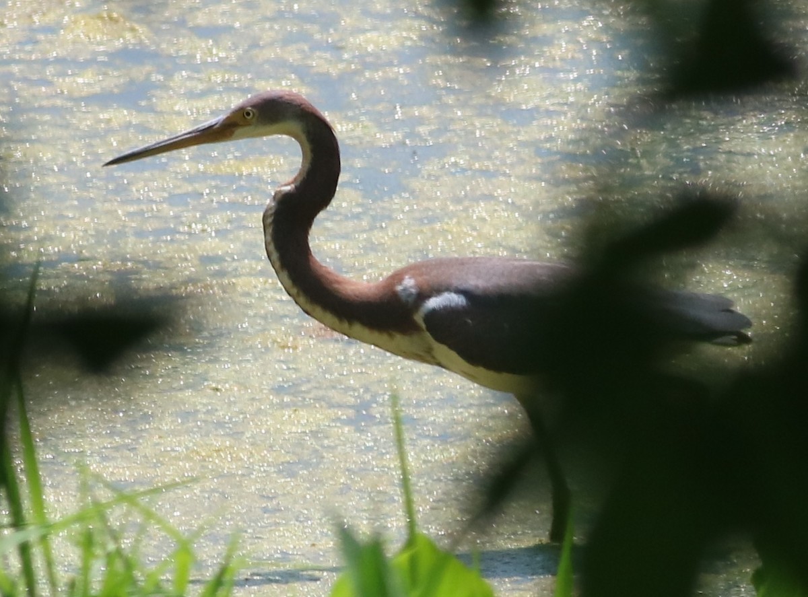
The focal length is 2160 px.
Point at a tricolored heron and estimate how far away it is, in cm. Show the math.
Position in the image: (420, 290)
Endpoints: (163, 140), (745, 338)
Apparent size = sqrt((745 - 163)**2 + (338 - 140)**2) = 615 px
Real size ~ 44.0 cm
Distance from the camera = focal length * real size / apparent size = 2160 * 44.0 / 615 = 154.5 cm
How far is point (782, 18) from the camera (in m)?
0.785
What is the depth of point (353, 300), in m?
1.560
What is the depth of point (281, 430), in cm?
164.1
